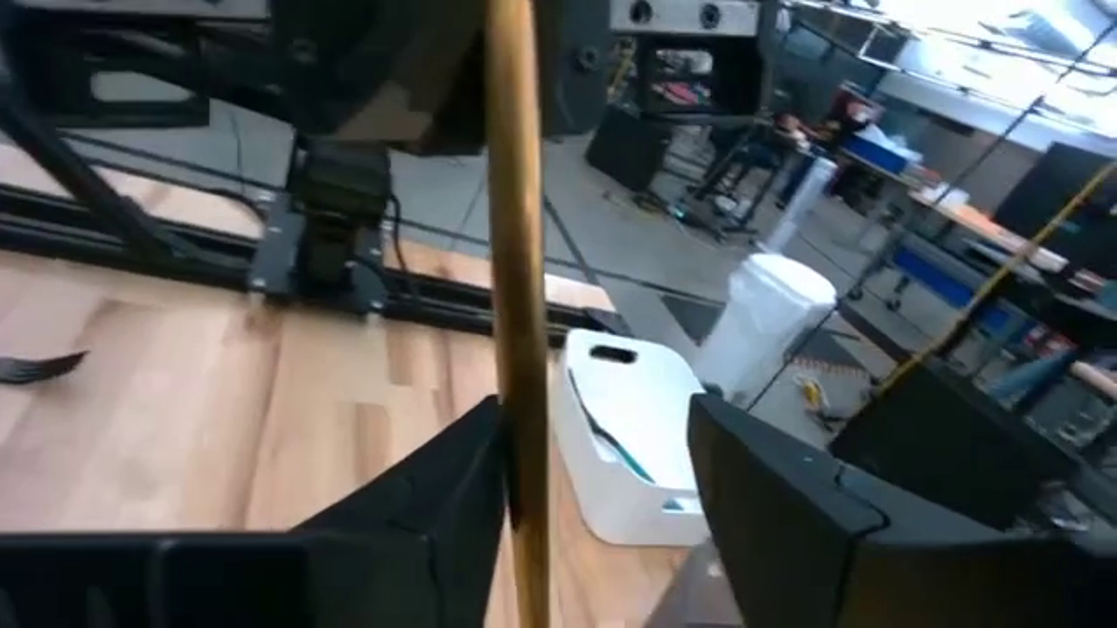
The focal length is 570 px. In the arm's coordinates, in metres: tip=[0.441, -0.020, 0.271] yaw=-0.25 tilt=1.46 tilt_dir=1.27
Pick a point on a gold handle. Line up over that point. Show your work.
Gold handle: at (508, 245)
Going straight down, the gripper lands: below the picture
Error right in the picture ≈ -0.031 m
Error up in the picture ≈ -0.009 m, ignoring height (the point only appears above the landing spot because of the viewpoint)
Picture right, in the arm's axes = (cos(yaw), sin(yaw)) = (cos(-0.25), sin(-0.25)) = (0.969, -0.247)
Picture up, in the arm's axes = (-sin(yaw), cos(yaw)) = (0.247, 0.969)
Move = error right × picture right + error up × picture up = -0.031 × (0.969, -0.247) + (-0.009) × (0.247, 0.969) = (-0.032, -0.001) m
Goal = tip + move = (0.441, -0.020) + (-0.032, -0.001) = (0.409, -0.021) m
Distance to move = √((-0.032)² + (-0.001)²) = 0.032 m
Lined up before moving (within 0.02 m)? 0.032 ≥ 0.02, so no
